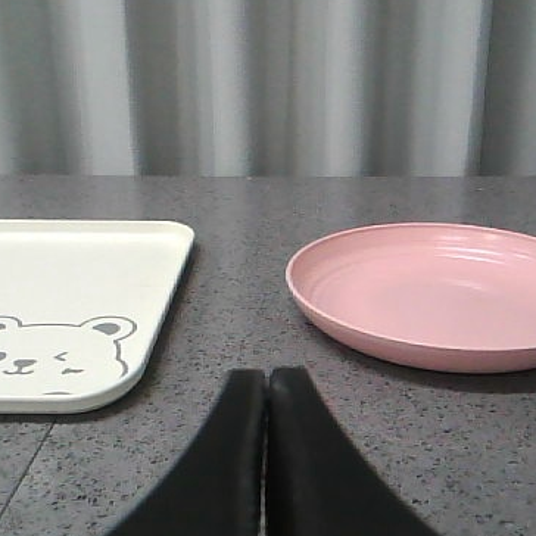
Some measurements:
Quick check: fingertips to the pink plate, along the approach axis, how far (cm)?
The forward offset of the pink plate from the gripper's fingertips along the gripper's pointing direction is 32.0 cm.
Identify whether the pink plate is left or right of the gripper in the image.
Relative to my fingers, the pink plate is on my right.
